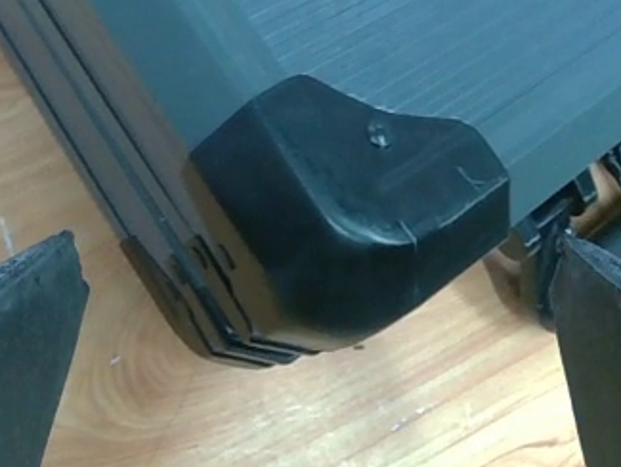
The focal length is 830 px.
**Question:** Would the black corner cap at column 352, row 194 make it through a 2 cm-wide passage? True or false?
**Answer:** False.

